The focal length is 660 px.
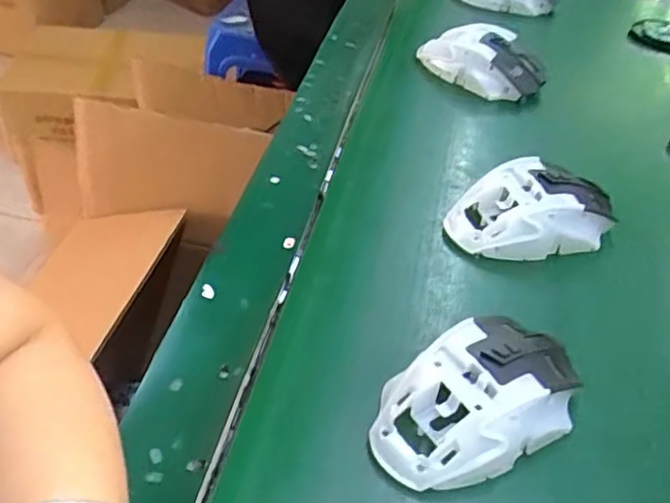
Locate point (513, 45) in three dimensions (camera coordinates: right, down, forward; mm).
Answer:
(149, -173, 553)

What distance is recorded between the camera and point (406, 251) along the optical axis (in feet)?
1.375

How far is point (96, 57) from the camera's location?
4.848 feet

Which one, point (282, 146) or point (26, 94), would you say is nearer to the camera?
point (282, 146)

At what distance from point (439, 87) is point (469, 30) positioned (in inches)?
2.20

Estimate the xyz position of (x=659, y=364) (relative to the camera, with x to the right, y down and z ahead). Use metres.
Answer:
(0.183, 0.064, 0.371)

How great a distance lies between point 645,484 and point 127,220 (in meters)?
0.737

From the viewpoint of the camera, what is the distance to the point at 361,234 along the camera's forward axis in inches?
17.26

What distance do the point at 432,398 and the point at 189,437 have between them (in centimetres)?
11.5

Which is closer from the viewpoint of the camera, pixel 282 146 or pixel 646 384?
pixel 646 384

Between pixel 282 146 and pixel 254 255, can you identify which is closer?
pixel 254 255

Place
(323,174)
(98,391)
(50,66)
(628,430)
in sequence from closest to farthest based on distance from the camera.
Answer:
(98,391) < (628,430) < (323,174) < (50,66)

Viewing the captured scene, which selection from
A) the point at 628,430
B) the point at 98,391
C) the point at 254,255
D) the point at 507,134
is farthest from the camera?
the point at 507,134

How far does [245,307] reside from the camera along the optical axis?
14.65 inches

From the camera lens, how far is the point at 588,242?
42.4 cm

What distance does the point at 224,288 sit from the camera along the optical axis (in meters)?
0.378

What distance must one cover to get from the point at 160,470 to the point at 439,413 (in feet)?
0.425

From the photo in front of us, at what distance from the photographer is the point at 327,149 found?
1.591 ft

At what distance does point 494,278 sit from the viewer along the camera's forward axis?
0.404 meters

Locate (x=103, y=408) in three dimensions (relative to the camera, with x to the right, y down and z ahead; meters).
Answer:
(-0.099, 0.067, 0.283)

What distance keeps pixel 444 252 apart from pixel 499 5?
0.400 meters

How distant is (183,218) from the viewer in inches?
34.43

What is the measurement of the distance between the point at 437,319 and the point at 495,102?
10.24 inches
